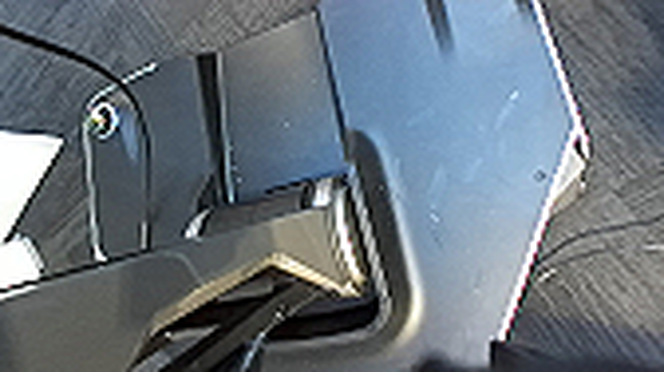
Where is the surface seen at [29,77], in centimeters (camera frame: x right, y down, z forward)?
(-81.4, -31.1, 95.1)

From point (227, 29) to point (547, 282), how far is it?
2.567ft

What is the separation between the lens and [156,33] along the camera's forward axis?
0.806 m

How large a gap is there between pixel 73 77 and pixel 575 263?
1204 mm

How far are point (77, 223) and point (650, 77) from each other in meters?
1.297

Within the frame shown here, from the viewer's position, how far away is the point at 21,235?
1.019m

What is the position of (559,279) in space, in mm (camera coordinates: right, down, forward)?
(388, 147, 561)

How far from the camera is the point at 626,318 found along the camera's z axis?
21.02 inches

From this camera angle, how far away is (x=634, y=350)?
0.535 metres

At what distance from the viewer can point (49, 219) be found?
0.973 metres

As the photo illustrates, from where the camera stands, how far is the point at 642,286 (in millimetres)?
531

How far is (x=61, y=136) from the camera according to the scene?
0.938 meters

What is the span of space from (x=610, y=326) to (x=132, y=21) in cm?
114.3

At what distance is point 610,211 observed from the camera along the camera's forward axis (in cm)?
55.5

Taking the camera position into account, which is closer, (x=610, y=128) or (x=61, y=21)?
(x=610, y=128)

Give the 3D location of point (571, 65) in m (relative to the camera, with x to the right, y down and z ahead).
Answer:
(0.418, -0.208, 0.576)

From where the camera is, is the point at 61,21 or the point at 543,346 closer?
the point at 543,346

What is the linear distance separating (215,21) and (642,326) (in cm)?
95.4

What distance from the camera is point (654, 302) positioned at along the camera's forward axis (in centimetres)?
52.5

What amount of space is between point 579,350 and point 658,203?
265 millimetres
